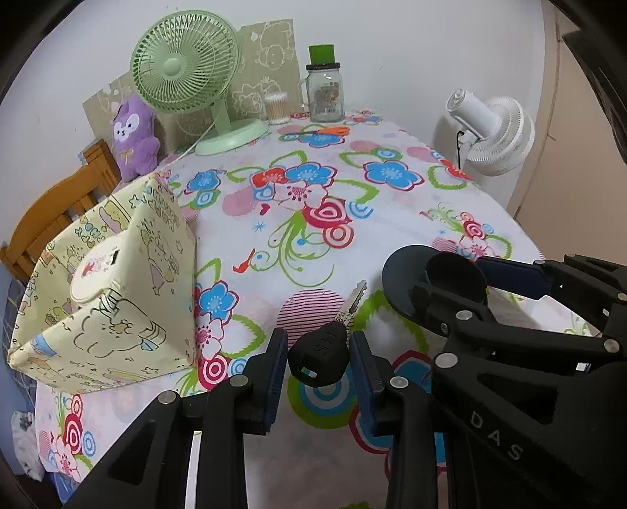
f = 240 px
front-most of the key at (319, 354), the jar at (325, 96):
The key.
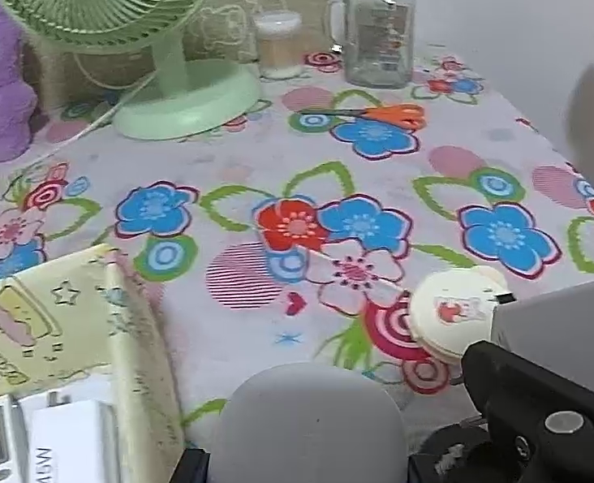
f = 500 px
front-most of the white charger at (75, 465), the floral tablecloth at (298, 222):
The white charger.
